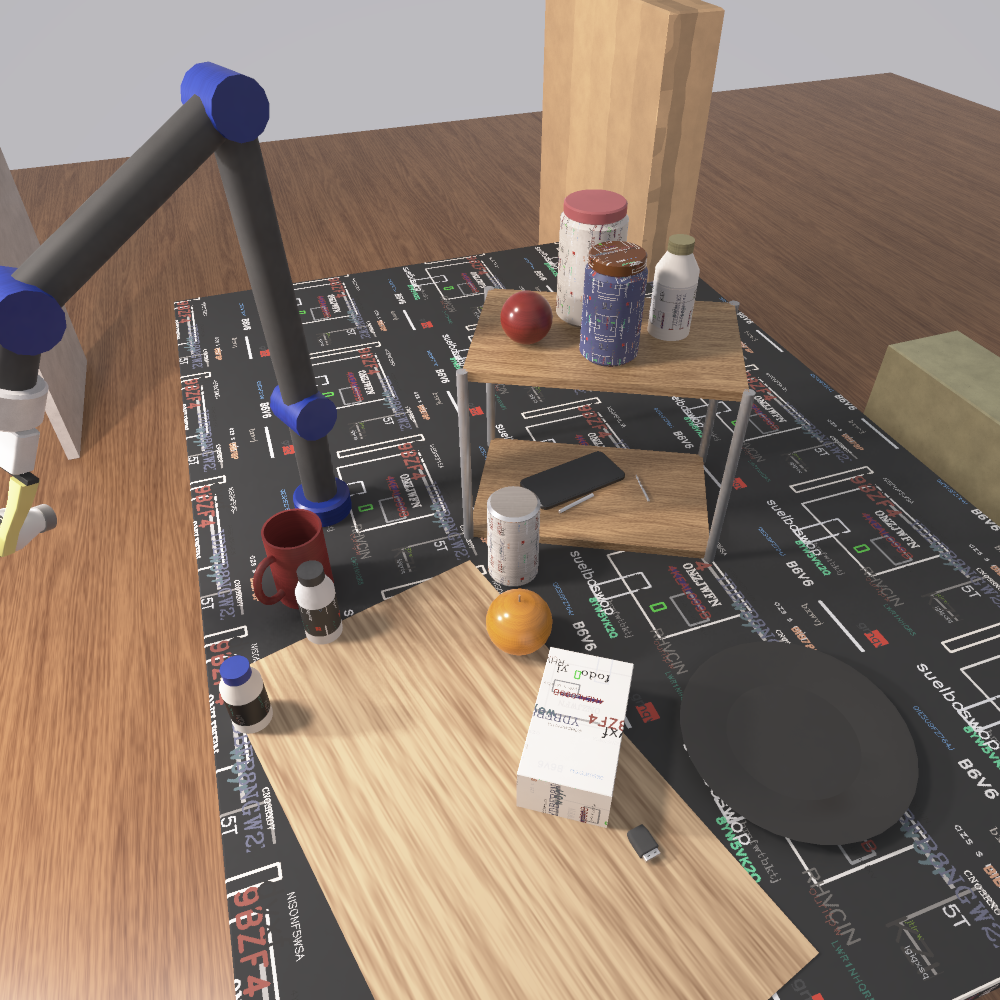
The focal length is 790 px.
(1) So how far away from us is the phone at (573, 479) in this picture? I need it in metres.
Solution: 1.157
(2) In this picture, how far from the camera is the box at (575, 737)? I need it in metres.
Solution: 0.790
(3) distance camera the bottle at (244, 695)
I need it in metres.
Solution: 0.826
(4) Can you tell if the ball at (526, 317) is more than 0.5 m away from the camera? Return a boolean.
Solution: True
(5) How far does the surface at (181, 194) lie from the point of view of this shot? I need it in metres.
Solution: 3.852
